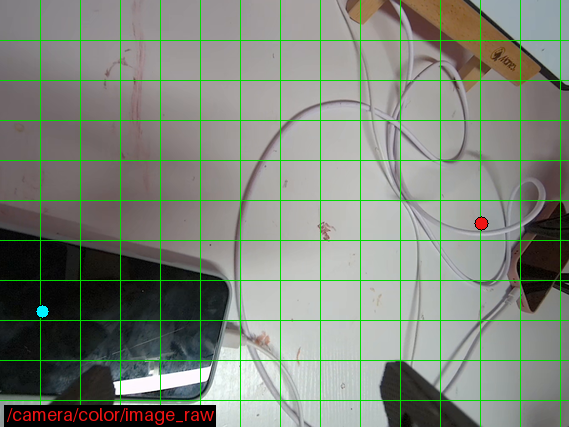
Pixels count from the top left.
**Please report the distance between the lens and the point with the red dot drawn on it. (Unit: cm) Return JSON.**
{"value_cm": 35.4}

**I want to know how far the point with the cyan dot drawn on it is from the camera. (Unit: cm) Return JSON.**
{"value_cm": 12.6}

